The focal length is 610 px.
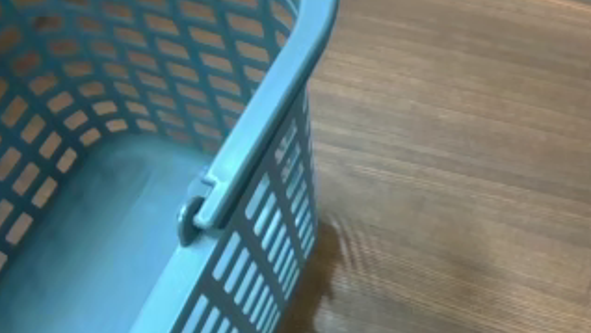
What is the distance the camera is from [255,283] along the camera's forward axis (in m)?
0.379

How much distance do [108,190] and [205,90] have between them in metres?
0.155

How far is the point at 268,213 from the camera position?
1.168 ft

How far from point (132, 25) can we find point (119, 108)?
5.02 inches

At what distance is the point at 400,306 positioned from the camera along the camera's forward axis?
0.500 metres

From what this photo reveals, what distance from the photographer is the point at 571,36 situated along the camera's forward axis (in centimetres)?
61.1

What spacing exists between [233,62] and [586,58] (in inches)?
14.81

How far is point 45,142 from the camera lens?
566mm

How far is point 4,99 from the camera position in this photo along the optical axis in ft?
1.658

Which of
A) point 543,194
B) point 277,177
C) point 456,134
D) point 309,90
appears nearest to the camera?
point 277,177

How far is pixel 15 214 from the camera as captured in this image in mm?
537

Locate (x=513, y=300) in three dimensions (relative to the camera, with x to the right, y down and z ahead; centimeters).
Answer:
(18.5, 11.3, 48.2)

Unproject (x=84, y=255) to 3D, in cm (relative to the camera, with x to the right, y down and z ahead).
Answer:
(-17.5, 7.8, 54.7)

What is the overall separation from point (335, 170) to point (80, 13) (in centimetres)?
24.1

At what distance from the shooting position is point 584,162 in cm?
53.5

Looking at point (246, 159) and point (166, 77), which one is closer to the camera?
point (246, 159)

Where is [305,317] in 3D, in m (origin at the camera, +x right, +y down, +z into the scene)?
(0.009, 0.128, 0.512)

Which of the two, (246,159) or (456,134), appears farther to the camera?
(456,134)

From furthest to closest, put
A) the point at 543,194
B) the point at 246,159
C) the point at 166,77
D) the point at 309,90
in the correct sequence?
the point at 309,90, the point at 543,194, the point at 166,77, the point at 246,159

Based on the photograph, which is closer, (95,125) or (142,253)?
(142,253)

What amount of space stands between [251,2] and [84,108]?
0.798ft

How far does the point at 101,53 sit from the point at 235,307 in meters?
0.250

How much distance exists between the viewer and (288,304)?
20.48 inches
